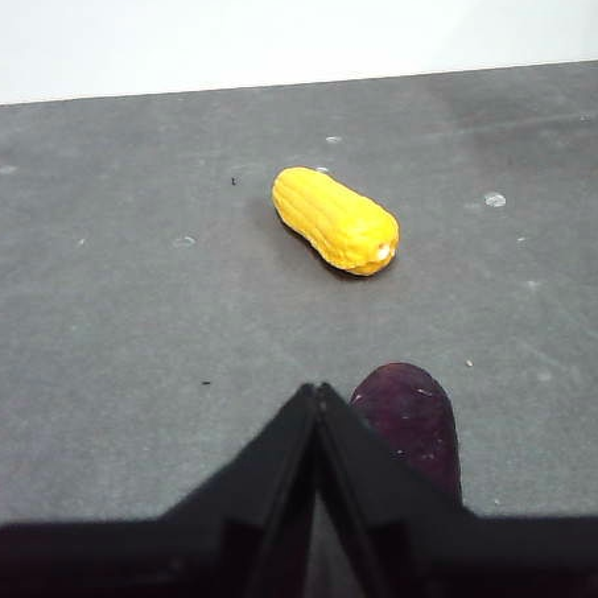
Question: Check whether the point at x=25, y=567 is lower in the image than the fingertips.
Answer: yes

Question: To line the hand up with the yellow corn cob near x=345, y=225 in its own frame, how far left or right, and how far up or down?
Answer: right 0.017 m / down 0.023 m

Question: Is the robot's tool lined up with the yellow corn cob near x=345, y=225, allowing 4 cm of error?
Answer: yes

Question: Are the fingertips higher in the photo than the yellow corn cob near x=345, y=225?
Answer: no

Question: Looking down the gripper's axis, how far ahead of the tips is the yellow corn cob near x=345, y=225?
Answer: approx. 0.244 m

